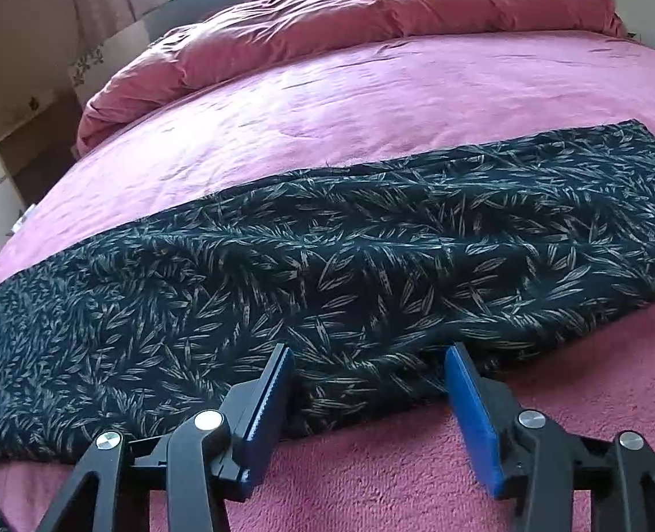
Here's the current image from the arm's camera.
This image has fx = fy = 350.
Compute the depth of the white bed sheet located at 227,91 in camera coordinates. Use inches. I'd need a view that shows the white bed sheet, and this one doesn't.
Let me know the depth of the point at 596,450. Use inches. The photo places the point at 596,450 at a depth of 2.2 inches.
